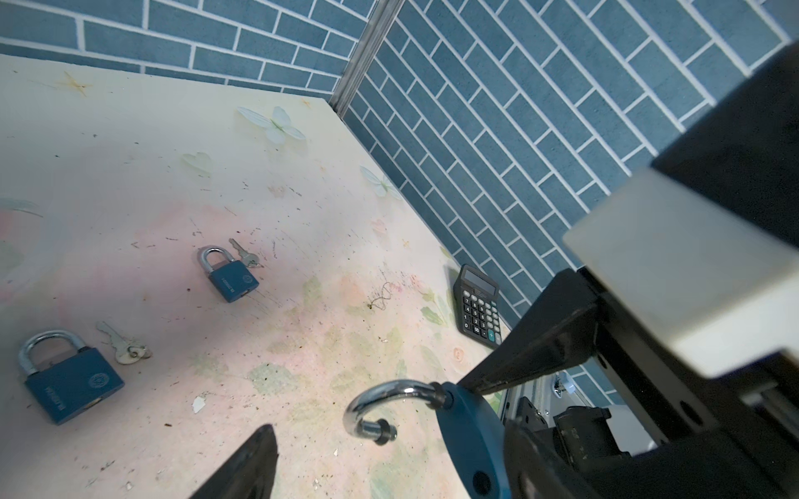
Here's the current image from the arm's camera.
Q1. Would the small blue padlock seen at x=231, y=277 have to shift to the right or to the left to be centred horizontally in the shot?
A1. Right

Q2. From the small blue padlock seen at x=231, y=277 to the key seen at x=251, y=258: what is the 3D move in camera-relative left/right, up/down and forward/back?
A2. 0.2 centimeters right / 2.1 centimeters up / 3.9 centimeters forward

